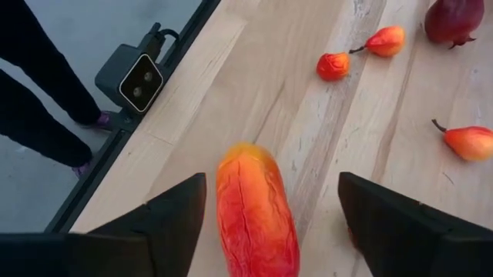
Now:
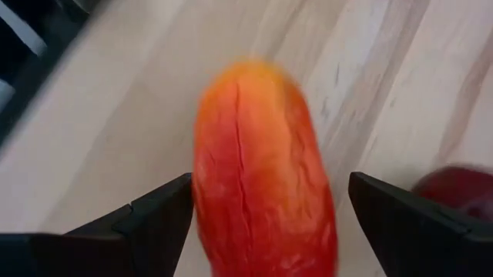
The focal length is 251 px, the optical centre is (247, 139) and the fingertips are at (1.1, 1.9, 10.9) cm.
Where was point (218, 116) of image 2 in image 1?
[229, 178]
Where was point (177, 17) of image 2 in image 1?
[198, 112]
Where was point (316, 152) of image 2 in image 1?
[283, 195]
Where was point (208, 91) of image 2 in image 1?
[222, 164]
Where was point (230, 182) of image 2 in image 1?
[237, 214]
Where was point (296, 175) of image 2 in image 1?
[272, 208]
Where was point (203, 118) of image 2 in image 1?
[220, 179]
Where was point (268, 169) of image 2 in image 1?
[257, 206]
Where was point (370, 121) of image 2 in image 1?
[323, 174]
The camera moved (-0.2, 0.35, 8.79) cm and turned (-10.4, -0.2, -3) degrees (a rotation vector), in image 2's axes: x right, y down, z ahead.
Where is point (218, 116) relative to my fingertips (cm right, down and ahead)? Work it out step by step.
Match in image 1: (229, 178)
Lens distortion: small
Without the rotation = (229, 178) rotated by (10.4, 0.2, 3) degrees = (229, 131)
Parallax in y = 131 - 116 = 15 px
Pixels from centre = 131 - 139 = -8 px
Depth = (focal length × move down - pixels from centre × move ahead) / parallax = (251 × 0.35 - (-8) × 8.79) / 15 = (87.85 - (-70.32)) / 15 = 158.17 / 15 = 10.5 cm
Right of the camera = (x - centre x) × depth / focal length = (218 - 247) × 10.5 / 251 = -1.2 cm
Down from the camera = (y - centre y) × depth / focal length = (116 - 139) × 10.5 / 251 = -1.0 cm
From the fingertips = (right, down, depth) - fingertips = (-1.2, -1.0, 10.5) - (1.1, 1.9, 10.9) = (-2.3, -2.9, -0.4) cm
If I closed now, would that point be between the fingertips? no
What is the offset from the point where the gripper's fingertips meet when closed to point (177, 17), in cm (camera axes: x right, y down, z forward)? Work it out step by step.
Match in image 1: (198, 112)
Lens distortion: small
Without the rotation = (198, 112) rotated by (10.4, 0.2, 3) degrees = (200, 62)
Parallax in y = 62 - 17 = 45 px
Pixels from centre = 62 - 139 = -77 px
Depth = (focal length × move down - pixels from centre × move ahead) / parallax = (251 × 0.35 - (-77) × 8.79) / 45 = (87.85 - (-676.83)) / 45 = 764.68 / 45 = 17.0 cm
Right of the camera = (x - centre x) × depth / focal length = (177 - 247) × 17.0 / 251 = -4.7 cm
Down from the camera = (y - centre y) × depth / focal length = (17 - 139) × 17.0 / 251 = -8.3 cm
From the fingertips = (right, down, depth) - fingertips = (-4.7, -8.3, 17.0) - (1.1, 1.9, 10.9) = (-5.8, -10.2, 6.1) cm
If I closed now, would that point be between the fingertips? no
